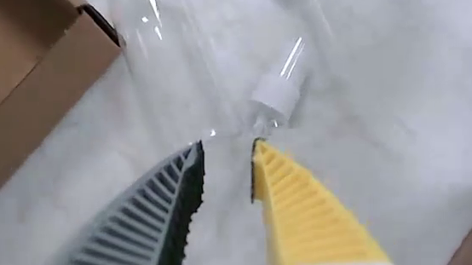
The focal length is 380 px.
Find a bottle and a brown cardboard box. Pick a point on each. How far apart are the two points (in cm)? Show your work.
Bottle: at (185, 108), depth ≈ 21.5 cm
Brown cardboard box: at (36, 45), depth ≈ 22.2 cm
Difference in the image plane ≈ 9.4 cm
Depth difference = 22.2 - 21.5 = 0.7 cm
Distance = √(difference in the image plane² + depth difference²) = √(9.4² + 0.7²) = 9.4 cm
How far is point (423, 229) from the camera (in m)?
0.19
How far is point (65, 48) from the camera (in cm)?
18.1
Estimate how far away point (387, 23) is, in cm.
22.7
